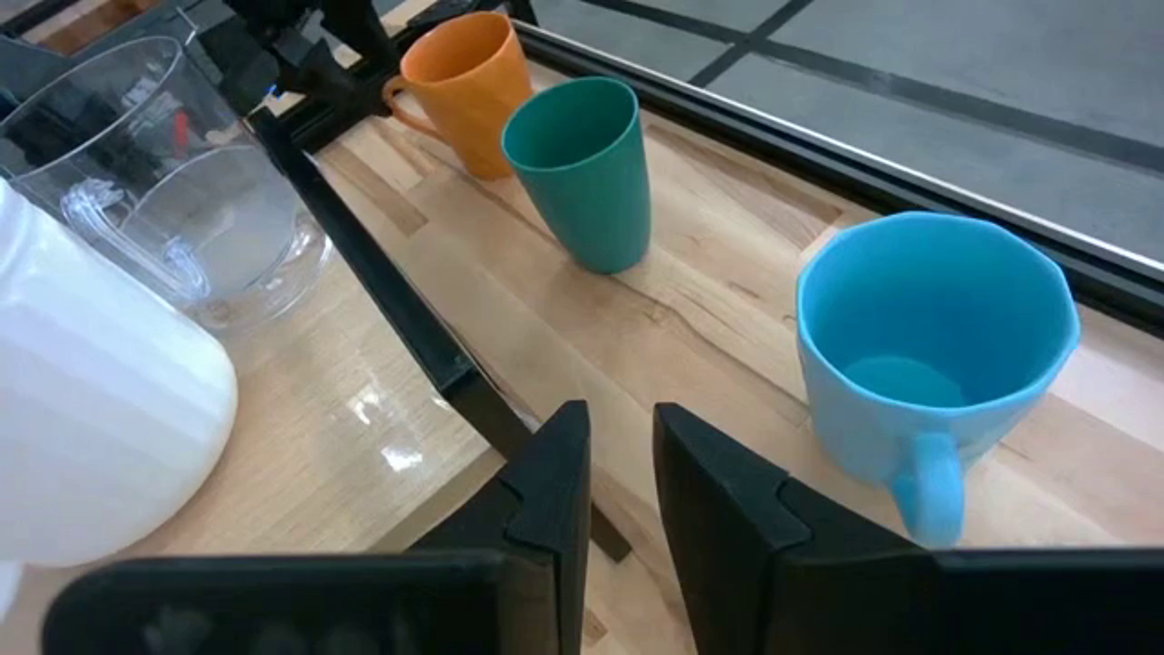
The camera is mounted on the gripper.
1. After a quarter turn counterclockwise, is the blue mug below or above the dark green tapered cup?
above
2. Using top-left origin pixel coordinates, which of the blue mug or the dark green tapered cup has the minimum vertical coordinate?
the dark green tapered cup
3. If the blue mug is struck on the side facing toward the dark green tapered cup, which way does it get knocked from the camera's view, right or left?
right
